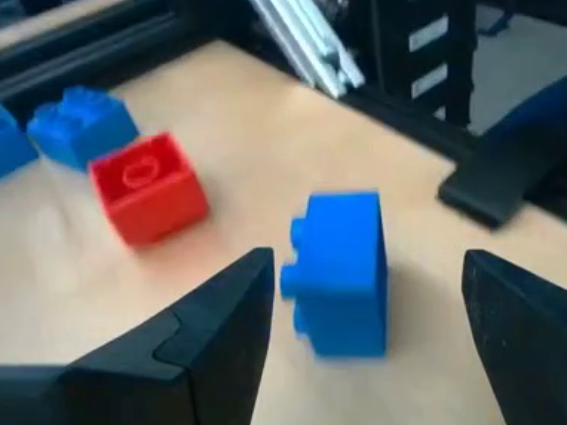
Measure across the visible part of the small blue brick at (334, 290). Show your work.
Actual span ~ 4.3 cm
Edge pixels: (334, 193), (334, 358)
Span in pixels = 358 - 193 = 165 px
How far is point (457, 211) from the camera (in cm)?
16.0
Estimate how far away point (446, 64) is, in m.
0.42
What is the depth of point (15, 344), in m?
0.15
